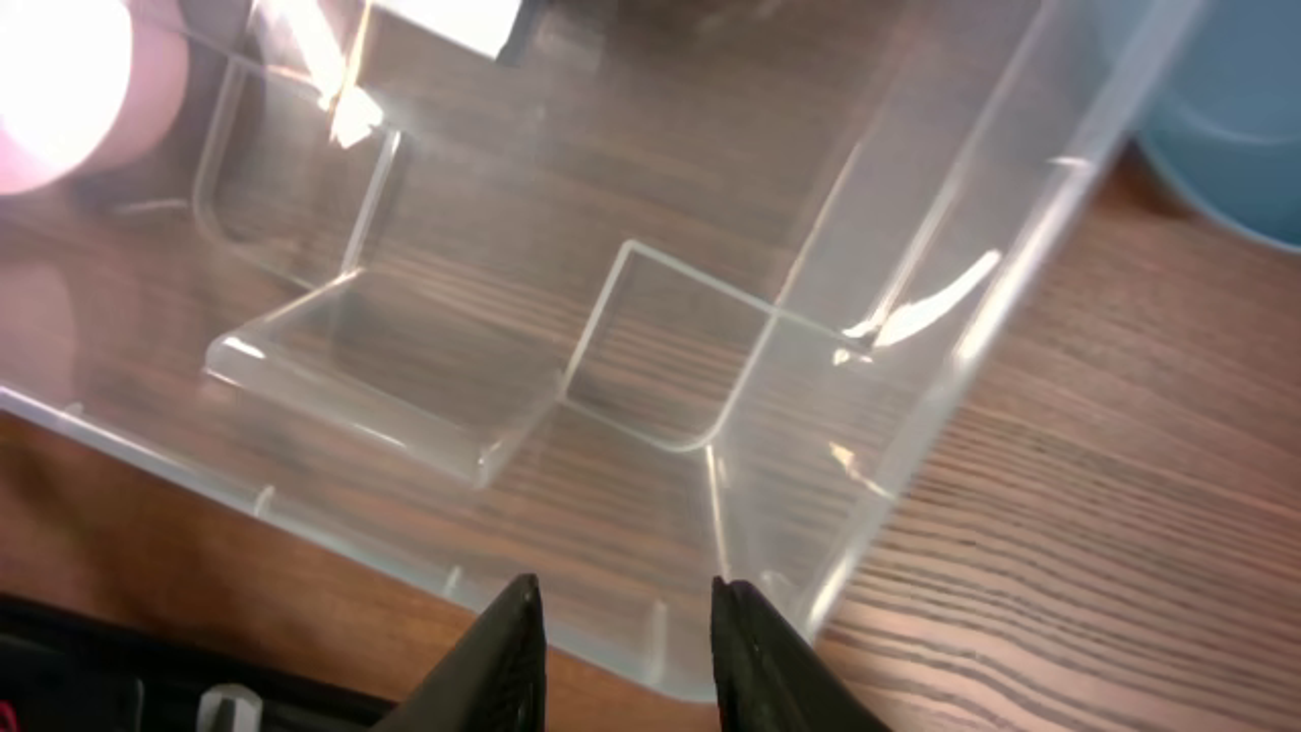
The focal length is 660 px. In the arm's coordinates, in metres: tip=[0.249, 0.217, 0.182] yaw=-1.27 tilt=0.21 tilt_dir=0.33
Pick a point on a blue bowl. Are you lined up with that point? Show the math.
Blue bowl: at (1222, 129)
Going straight down, the gripper lands at: (650, 346)
Offset right in the picture ≈ 0.225 m
Offset up in the picture ≈ 0.089 m
Picture right, in the arm's axes = (cos(yaw), sin(yaw)) = (cos(-1.27), sin(-1.27)) = (0.296, -0.955)
Picture up, in the arm's axes = (-sin(yaw), cos(yaw)) = (0.955, 0.296)
Move = offset right × picture right + offset up × picture up = 0.225 × (0.296, -0.955) + 0.089 × (0.955, 0.296) = (0.152, -0.189) m
Goal = tip + move = (0.249, 0.217) + (0.152, -0.189) = (0.401, 0.028) m
Length of the move = √(0.152² + (-0.189)²) = 0.243 m
Lined up (within 0.02 m)? 0.243 ≥ 0.02, so no
